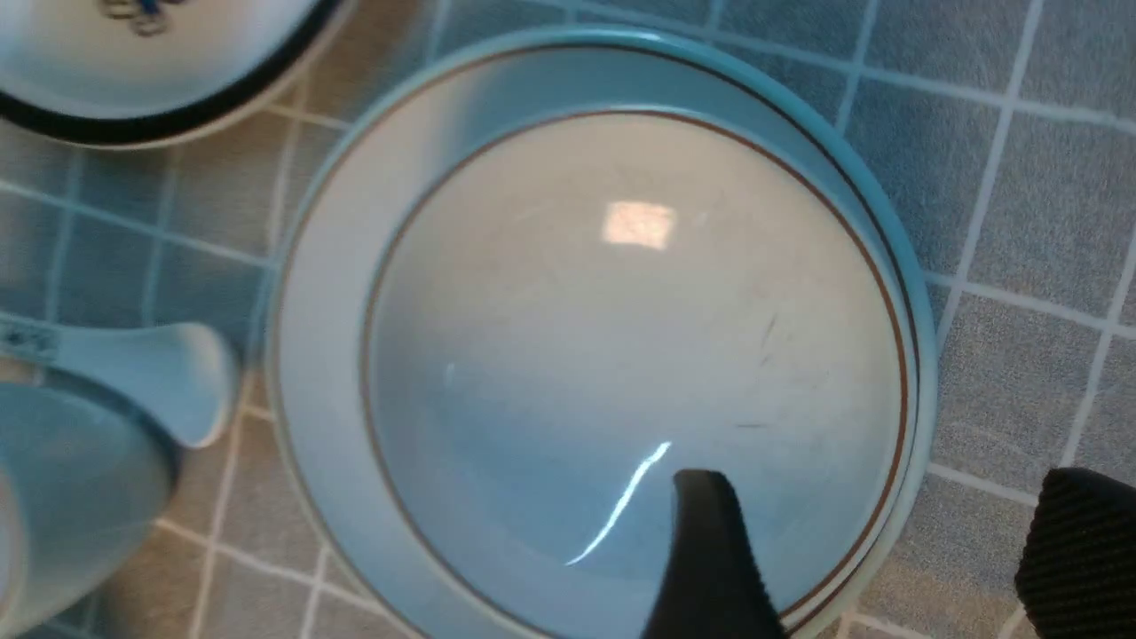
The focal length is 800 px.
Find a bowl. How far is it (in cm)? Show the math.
Pixel: (603, 338)
Edge pixels: (273, 332), (933, 332)
Size in pixels = 933 − 273 = 660 px
Physical size ≈ 17.7 cm
Distance = focal length × physical size ÷ size in pixels = 800 × 17.7 ÷ 660 = 21.5 cm
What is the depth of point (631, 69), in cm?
20.6
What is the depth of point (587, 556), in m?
0.219
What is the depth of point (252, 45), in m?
0.238
